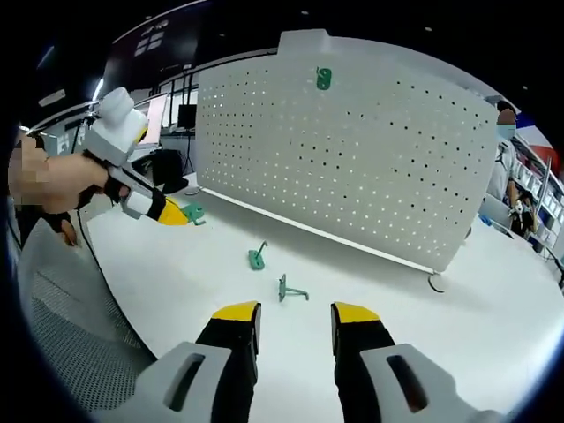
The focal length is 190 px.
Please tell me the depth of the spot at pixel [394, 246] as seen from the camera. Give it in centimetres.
Its depth is about 32.2 centimetres.
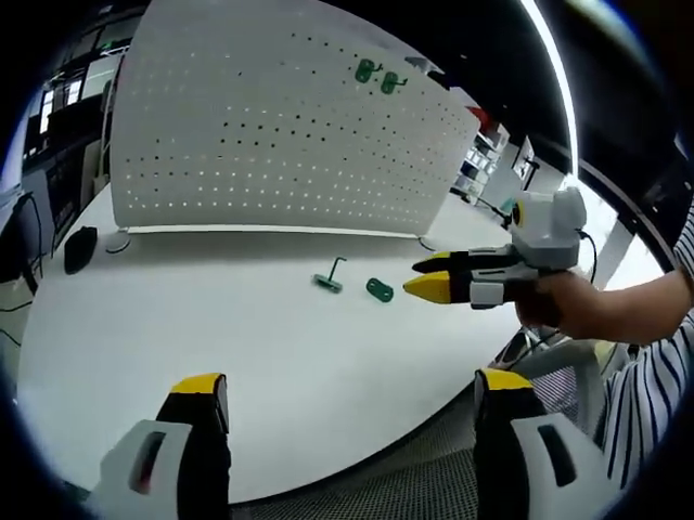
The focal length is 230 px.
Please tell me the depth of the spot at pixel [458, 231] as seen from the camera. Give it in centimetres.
Its depth is about 86.1 centimetres.
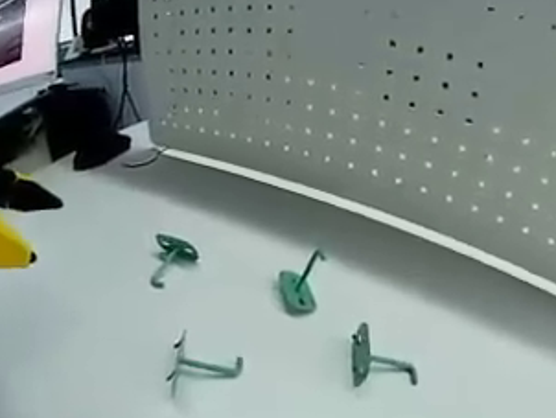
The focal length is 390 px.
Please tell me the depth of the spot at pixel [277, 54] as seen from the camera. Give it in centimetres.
Its depth is about 38.1 centimetres.
